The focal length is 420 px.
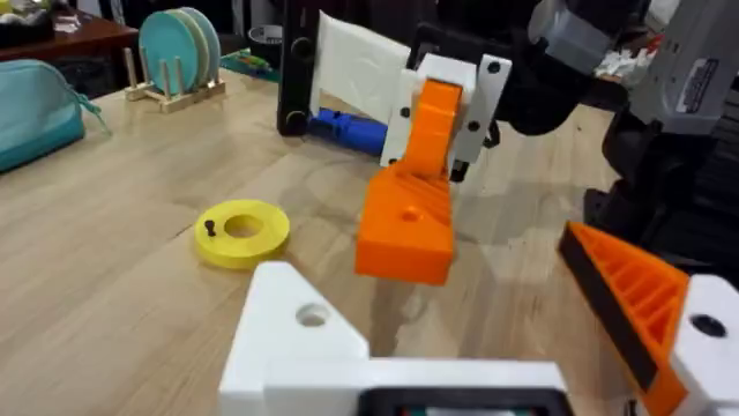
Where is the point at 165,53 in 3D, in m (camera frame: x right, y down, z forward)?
(-0.302, -0.239, 0.633)

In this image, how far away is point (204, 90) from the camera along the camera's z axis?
668mm

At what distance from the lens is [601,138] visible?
731mm

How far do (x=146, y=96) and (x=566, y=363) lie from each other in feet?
2.180

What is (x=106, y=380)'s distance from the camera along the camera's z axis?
285 mm

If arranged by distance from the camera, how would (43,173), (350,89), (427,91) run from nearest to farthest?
(427,91)
(350,89)
(43,173)

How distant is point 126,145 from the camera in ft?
1.750

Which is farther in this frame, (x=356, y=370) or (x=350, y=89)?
(x=350, y=89)

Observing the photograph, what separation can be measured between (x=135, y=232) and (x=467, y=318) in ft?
1.052

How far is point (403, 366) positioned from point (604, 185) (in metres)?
0.600

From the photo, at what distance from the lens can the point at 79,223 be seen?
406 millimetres

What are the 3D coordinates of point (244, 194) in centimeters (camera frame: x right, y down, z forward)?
(-13.8, -2.0, 47.7)

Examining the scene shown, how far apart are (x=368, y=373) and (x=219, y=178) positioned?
17.43 inches

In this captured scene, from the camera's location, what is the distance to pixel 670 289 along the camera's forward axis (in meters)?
0.161

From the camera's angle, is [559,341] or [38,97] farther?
[38,97]

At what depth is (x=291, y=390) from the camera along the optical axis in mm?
100

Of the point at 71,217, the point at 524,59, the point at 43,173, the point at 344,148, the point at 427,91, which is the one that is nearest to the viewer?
the point at 427,91

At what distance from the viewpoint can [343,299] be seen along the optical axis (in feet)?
1.204

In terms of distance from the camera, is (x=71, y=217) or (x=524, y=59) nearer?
(x=524, y=59)

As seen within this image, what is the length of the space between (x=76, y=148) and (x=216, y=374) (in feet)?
1.252

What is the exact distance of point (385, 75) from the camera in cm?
31.4

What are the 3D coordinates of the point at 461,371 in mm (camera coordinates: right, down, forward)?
(23, 38, 100)

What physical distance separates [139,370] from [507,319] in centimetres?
29.4
